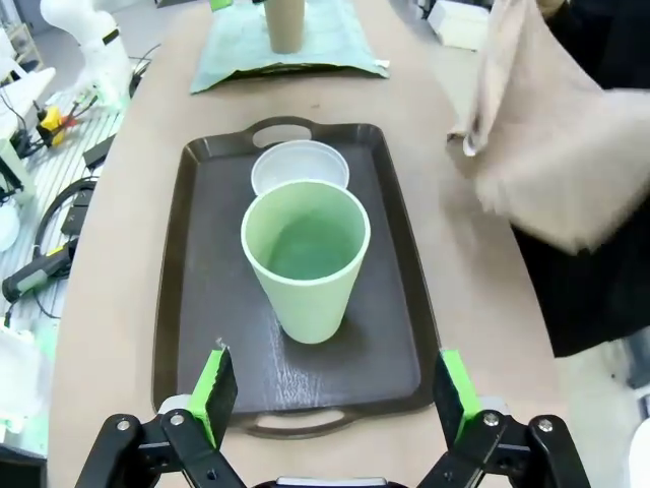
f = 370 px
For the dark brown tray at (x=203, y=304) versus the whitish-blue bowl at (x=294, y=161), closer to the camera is the dark brown tray.
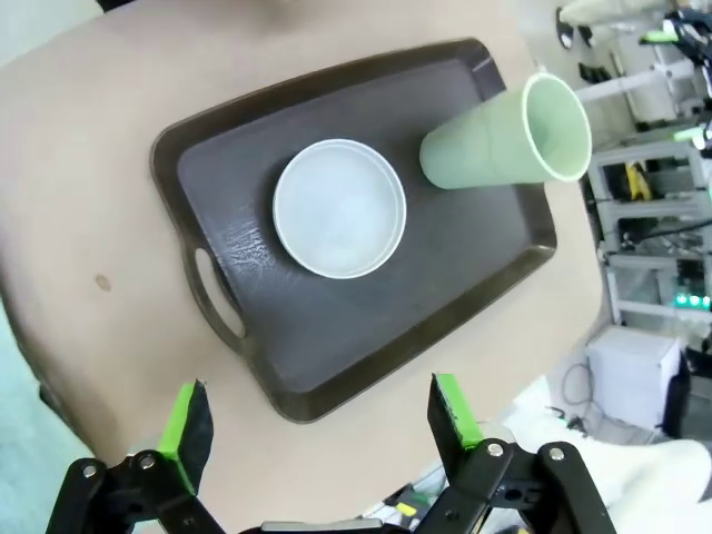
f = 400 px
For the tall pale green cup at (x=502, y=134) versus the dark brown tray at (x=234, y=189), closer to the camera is the tall pale green cup.
